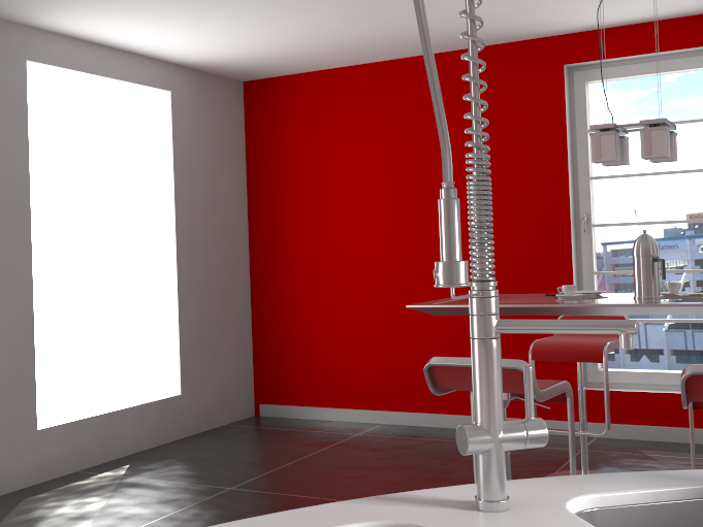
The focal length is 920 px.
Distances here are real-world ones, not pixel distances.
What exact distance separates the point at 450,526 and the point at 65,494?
4155 millimetres

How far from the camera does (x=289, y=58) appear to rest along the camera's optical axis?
20.7 ft

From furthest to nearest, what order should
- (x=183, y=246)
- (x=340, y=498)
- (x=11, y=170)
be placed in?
1. (x=183, y=246)
2. (x=11, y=170)
3. (x=340, y=498)

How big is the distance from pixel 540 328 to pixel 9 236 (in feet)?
14.2

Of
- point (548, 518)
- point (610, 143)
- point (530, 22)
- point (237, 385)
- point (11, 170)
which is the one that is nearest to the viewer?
point (548, 518)

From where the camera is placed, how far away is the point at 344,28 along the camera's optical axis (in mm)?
5520

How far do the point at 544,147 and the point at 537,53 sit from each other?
0.63 metres

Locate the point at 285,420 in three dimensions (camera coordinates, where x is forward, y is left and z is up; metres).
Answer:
(6.87, 0.49, -1.17)

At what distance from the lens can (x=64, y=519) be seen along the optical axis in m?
4.43

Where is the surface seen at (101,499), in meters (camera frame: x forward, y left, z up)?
(4.77, 1.30, -1.23)

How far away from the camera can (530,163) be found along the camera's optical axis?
6.06 meters

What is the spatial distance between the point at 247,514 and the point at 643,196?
10.5ft

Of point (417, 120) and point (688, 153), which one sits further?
point (417, 120)

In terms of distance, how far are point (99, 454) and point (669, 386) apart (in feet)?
11.7

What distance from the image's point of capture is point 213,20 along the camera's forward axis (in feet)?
17.0

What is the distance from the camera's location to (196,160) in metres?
6.53

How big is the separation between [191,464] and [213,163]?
2283 mm

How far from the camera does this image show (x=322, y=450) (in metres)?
5.79

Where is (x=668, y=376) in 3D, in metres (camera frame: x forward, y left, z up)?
(5.81, -1.98, -0.71)

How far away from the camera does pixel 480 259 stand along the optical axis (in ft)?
4.13

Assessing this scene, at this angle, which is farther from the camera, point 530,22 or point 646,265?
point 530,22

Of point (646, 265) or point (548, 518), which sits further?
point (646, 265)

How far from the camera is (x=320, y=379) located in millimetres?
6838
